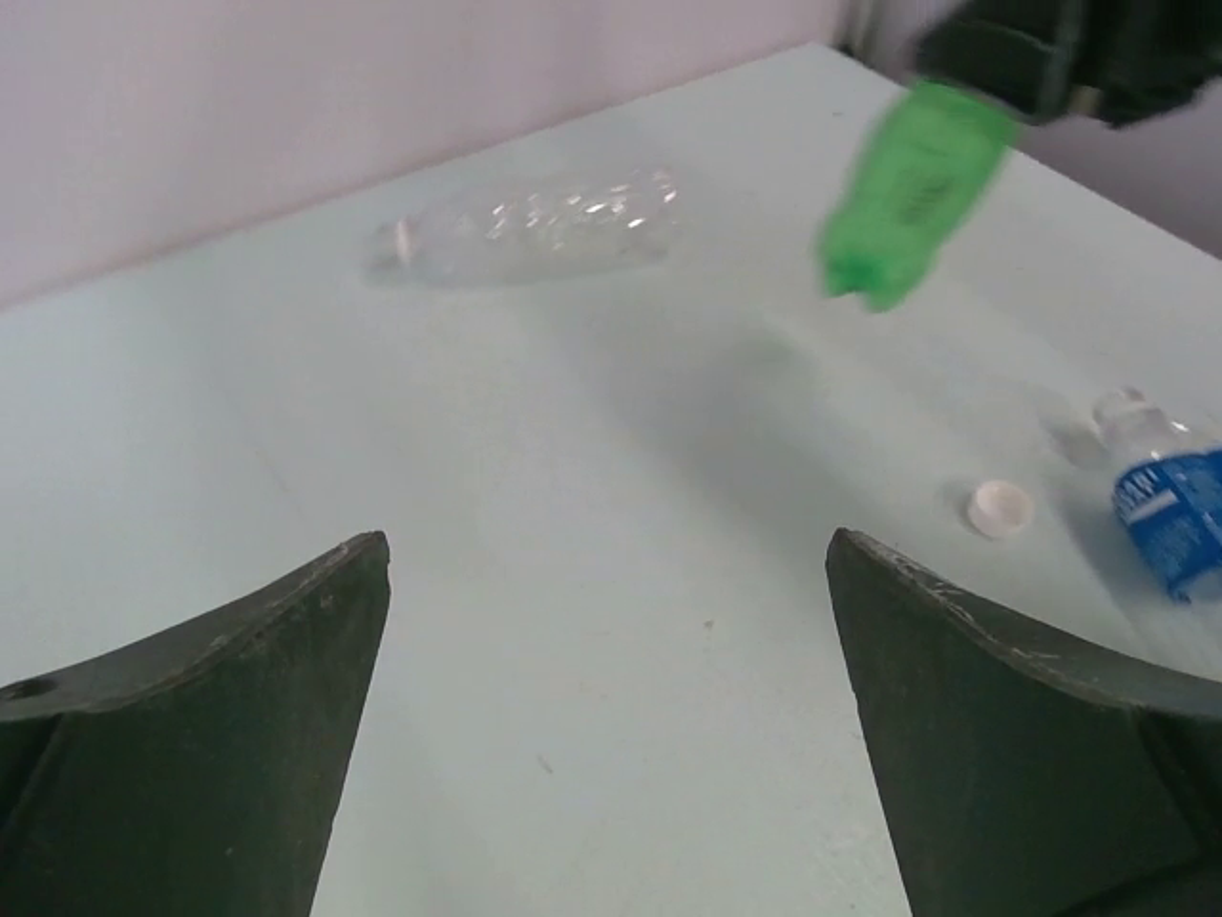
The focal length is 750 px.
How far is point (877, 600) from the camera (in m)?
0.12
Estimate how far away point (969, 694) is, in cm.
9.1
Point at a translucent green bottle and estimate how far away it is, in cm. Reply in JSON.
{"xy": [940, 144], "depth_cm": 32.2}
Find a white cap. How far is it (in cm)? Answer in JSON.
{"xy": [999, 507], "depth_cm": 41.9}
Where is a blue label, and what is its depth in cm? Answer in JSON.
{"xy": [1169, 501], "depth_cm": 37.1}
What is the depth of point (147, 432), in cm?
44.4
